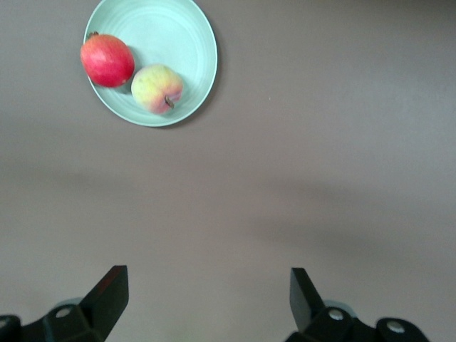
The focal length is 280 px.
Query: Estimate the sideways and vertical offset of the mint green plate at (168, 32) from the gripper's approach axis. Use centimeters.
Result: 9.2 cm left, 26.3 cm up
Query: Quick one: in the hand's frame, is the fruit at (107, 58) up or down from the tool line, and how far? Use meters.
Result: 0.203 m up
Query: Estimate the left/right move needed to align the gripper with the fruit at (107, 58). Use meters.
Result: 0.176 m left
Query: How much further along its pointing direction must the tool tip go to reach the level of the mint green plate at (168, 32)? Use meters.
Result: roughly 0.342 m
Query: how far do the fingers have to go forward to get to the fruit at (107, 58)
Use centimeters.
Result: roughly 28.5 cm
